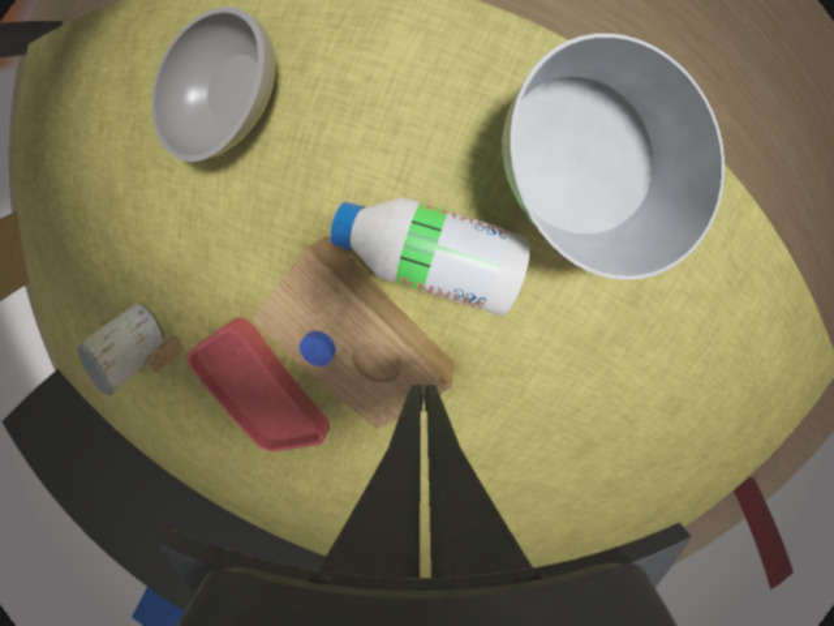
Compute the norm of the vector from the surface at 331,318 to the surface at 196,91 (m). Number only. 0.234
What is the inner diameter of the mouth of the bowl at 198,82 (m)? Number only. 0.111
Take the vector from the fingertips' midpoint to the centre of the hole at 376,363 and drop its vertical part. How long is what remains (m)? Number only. 0.062
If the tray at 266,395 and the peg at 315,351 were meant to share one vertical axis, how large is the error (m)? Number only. 0.150
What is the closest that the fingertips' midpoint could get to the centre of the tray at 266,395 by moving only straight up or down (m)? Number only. 0.243
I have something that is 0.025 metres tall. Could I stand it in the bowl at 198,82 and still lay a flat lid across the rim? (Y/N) Y
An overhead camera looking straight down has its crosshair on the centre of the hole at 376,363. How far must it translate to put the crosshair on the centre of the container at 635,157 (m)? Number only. 0.210
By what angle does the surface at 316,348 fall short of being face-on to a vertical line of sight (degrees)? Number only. 0
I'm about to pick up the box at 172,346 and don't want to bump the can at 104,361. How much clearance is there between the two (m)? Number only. 0.015
